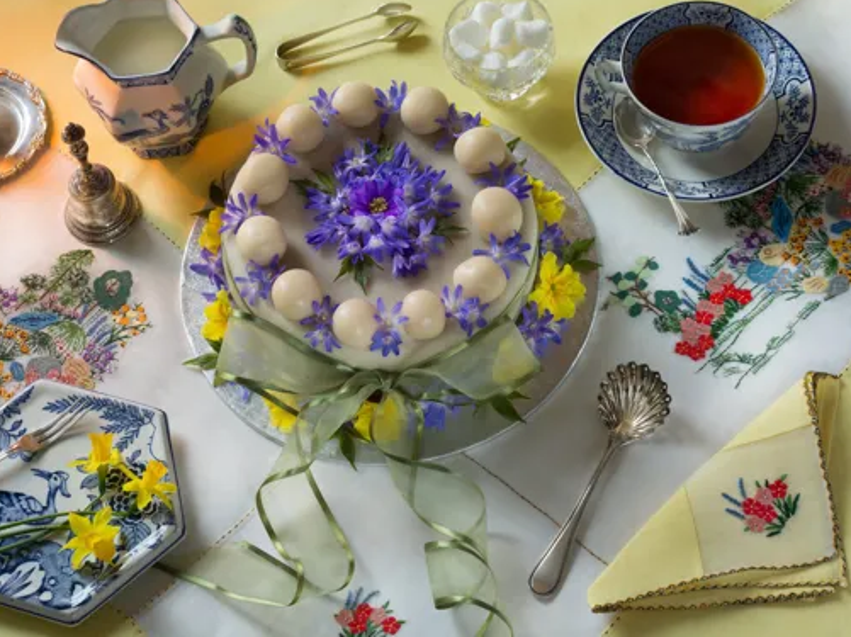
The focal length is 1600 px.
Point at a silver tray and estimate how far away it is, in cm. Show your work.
Position in the image: (466, 418)
Endpoints: (208, 374), (595, 313)
Size in the image = sqrt((595 - 208)^2 + (374 - 313)^2) = 392 px
Actual size ≈ 24.8 cm
Depth = focal length * actual size / size in the image = 1600 * 24.8 / 392 = 101.2 cm
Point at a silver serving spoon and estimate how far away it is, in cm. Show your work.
Position in the image: (624, 425)
Endpoints: (537, 593), (649, 369)
Size in the image = sqrt((649 - 537)^2 + (593 - 369)^2) = 250 px
Actual size ≈ 15.6 cm
Depth = focal length * actual size / size in the image = 1600 * 15.6 / 250 = 99.8 cm
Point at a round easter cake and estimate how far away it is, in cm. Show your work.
Position in the image: (379, 225)
Endpoints: (219, 218), (535, 228)
Size in the image = sqrt((535 - 219)^2 + (228 - 218)^2) = 316 px
Actual size ≈ 19.1 cm
Depth = focal length * actual size / size in the image = 1600 * 19.1 / 316 = 96.7 cm
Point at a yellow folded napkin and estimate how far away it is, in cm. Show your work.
Position in the image: (744, 520)
Endpoints: (595, 608), (839, 391)
Size in the image = sqrt((839 - 595)^2 + (608 - 391)^2) = 327 px
Actual size ≈ 19.4 cm
Depth = focal length * actual size / size in the image = 1600 * 19.4 / 327 = 94.9 cm
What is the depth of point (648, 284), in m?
1.046
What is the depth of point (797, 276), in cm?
103.9
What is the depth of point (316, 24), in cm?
114.2
